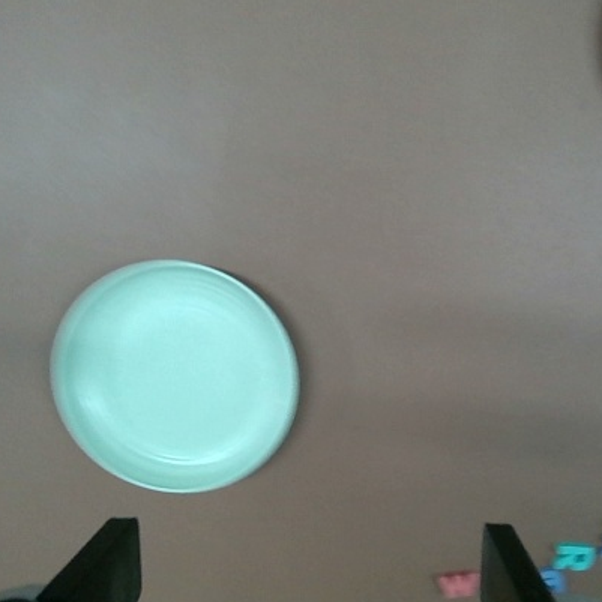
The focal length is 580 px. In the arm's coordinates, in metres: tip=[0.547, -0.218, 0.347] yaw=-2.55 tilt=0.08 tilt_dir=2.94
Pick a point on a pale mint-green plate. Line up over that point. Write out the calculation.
Pale mint-green plate: at (174, 362)
Spot straight below the gripper: (314, 343)
Gap right in the picture: about -0.122 m
Gap up in the picture: about -0.013 m
Picture right, in the arm's axes = (cos(yaw), sin(yaw)) = (cos(-2.55), sin(-2.55)) = (-0.830, -0.558)
Picture up, in the arm's axes = (-sin(yaw), cos(yaw)) = (0.558, -0.830)
Move = gap right * picture right + gap up * picture up = -0.122 * (-0.830, -0.558) + (-0.013) * (0.558, -0.830) = (0.094, 0.079) m
New position = tip + move = (0.547, -0.218) + (0.094, 0.079) = (0.641, -0.139) m
Length of the move = sqrt(0.094^2 + 0.079^2) = 0.123 m
Lined up to begin with (within 0.02 m)? 0.123 >= 0.02, so no
